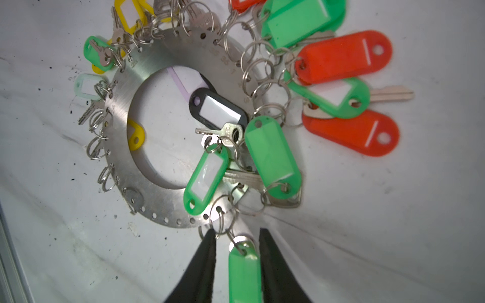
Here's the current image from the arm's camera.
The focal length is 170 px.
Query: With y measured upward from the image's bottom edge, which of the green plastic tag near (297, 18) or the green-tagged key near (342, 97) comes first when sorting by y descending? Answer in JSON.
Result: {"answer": "the green plastic tag"}
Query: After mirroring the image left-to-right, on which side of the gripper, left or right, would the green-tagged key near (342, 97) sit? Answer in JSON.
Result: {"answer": "left"}
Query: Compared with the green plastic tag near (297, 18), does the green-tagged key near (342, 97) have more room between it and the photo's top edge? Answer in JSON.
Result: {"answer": "yes"}
